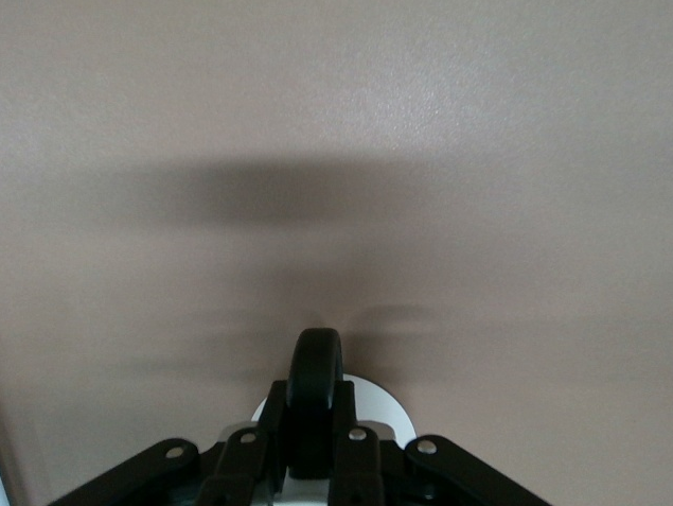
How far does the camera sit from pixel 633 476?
216mm

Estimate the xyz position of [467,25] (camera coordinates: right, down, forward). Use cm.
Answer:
(5.5, -9.4, 16.9)

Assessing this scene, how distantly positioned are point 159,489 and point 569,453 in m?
0.209

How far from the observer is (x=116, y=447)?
0.231 meters

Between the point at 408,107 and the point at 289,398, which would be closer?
the point at 289,398

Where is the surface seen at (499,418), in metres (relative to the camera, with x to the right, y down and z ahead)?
(0.085, 0.086, 0.212)

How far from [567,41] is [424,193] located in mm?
84

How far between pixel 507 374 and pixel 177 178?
0.188m

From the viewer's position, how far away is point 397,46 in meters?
0.172

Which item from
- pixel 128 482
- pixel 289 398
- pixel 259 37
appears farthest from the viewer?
pixel 259 37

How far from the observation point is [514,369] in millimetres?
205

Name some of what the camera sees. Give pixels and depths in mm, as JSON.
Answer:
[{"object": "handle", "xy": [317, 396], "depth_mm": 140}]

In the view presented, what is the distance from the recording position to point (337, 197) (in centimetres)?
19.0

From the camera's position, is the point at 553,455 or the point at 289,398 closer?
the point at 289,398

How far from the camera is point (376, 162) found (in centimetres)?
18.4

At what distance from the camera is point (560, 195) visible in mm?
183

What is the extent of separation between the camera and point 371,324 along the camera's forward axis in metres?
0.204

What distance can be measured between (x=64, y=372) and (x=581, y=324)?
0.883 feet
